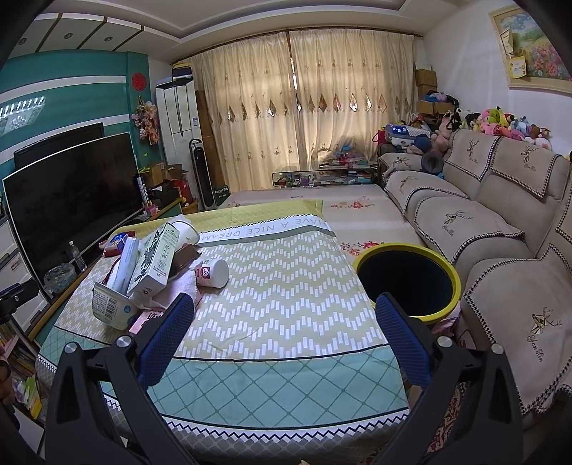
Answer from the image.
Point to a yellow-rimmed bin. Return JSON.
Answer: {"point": [408, 282]}
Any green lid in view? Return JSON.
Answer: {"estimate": false}
